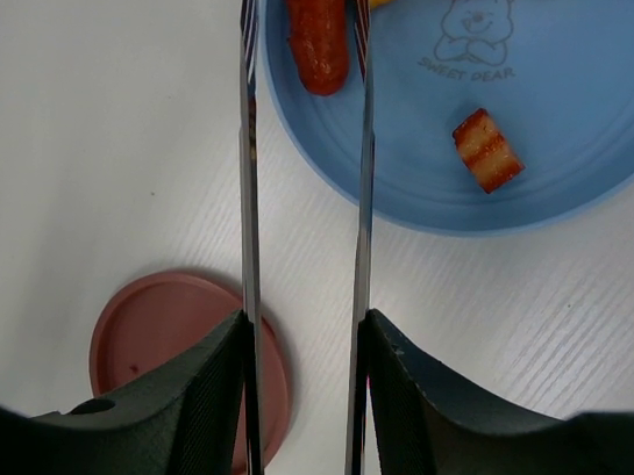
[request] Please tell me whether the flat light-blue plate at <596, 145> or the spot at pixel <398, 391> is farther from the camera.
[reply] the flat light-blue plate at <596, 145>
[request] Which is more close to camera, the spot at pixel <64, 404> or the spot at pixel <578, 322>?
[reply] the spot at pixel <578, 322>
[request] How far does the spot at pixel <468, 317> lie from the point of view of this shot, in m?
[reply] about 0.241m
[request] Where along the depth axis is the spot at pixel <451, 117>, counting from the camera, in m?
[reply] about 0.228m
